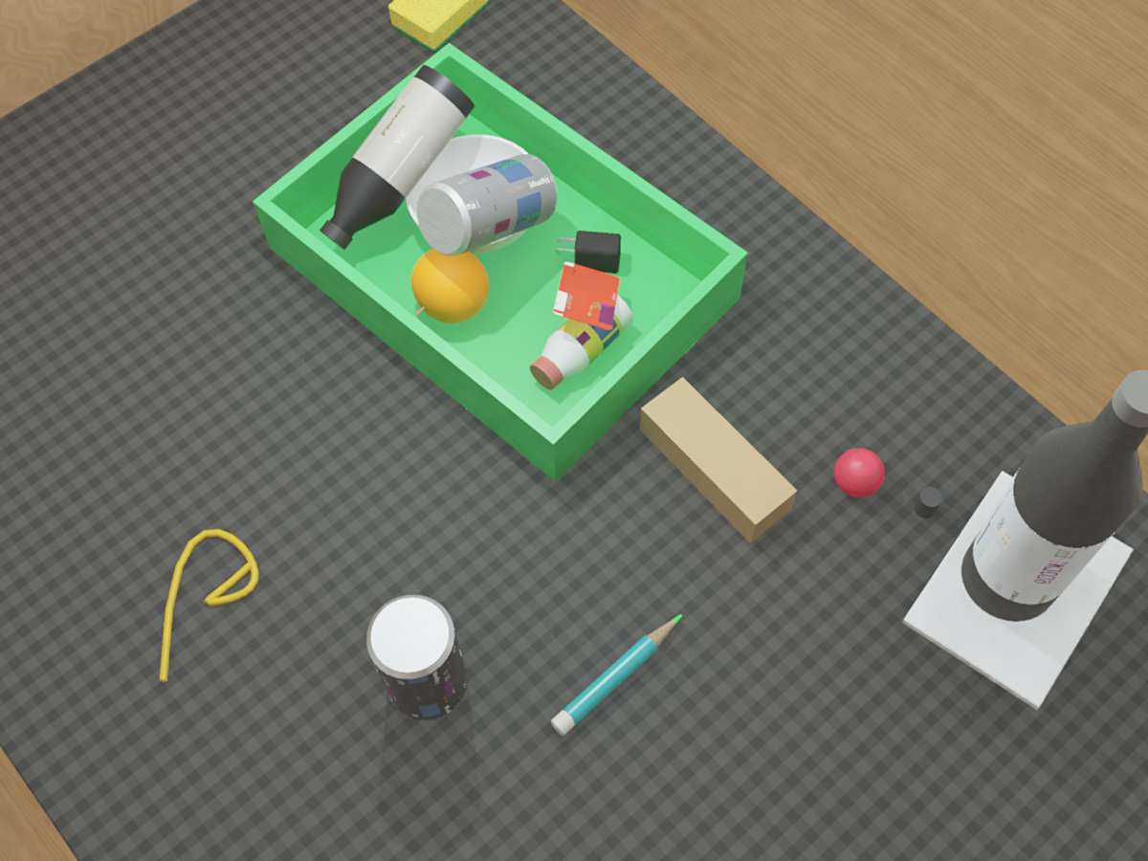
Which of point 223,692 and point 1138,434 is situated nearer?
point 1138,434

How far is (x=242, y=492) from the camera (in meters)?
1.198

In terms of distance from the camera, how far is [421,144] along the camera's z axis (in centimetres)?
124.1

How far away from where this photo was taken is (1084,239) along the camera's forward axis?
2277 millimetres

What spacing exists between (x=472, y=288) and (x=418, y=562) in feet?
0.830

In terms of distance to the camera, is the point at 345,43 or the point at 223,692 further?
the point at 345,43

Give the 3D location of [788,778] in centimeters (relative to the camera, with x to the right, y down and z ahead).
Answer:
(17.2, 27.8, 107.5)

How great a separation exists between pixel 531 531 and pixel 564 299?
0.686ft

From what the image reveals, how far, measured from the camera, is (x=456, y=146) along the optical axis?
1321 mm

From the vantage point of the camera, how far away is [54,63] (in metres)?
1.399

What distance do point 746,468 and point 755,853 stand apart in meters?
0.316

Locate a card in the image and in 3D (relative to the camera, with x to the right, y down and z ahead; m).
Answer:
[586,296], at (0.012, -0.122, 1.218)

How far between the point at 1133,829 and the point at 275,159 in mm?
998

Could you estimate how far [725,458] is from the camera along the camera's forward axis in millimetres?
1161

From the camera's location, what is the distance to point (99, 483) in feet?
3.951

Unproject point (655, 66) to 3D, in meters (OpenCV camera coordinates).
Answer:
(0.150, -0.667, 2.467)

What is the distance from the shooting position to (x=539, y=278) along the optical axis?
129.5 cm

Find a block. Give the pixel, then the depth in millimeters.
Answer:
[717,459], 1161 millimeters

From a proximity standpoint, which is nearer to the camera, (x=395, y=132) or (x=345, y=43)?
(x=395, y=132)
